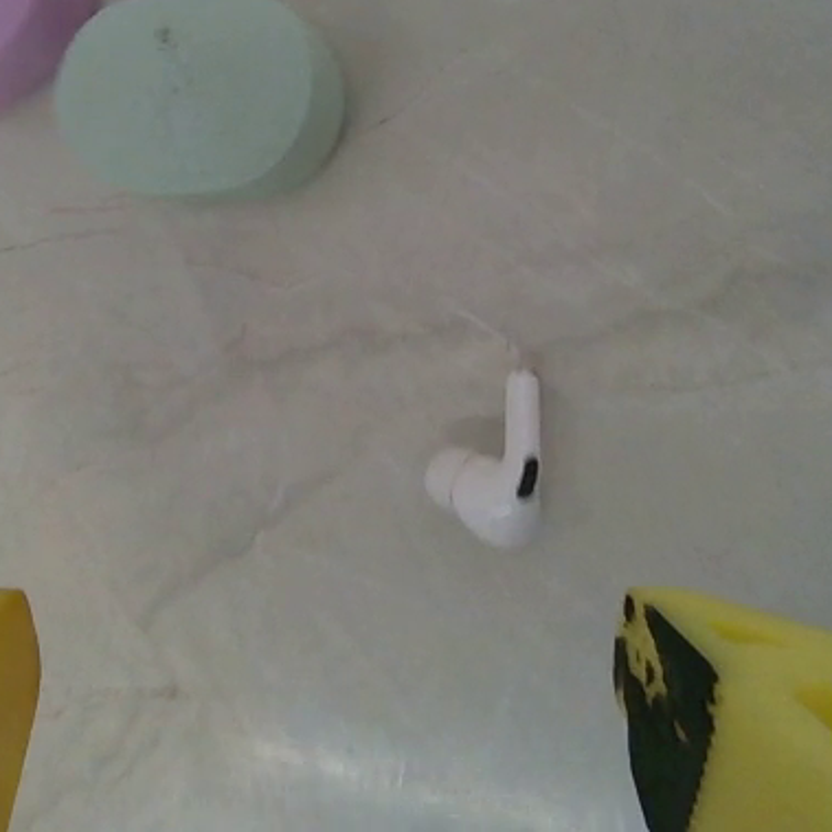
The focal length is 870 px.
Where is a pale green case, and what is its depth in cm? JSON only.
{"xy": [200, 93], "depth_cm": 16.5}
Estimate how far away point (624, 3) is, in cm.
15.9
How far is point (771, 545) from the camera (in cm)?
15.2
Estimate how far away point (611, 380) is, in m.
0.162
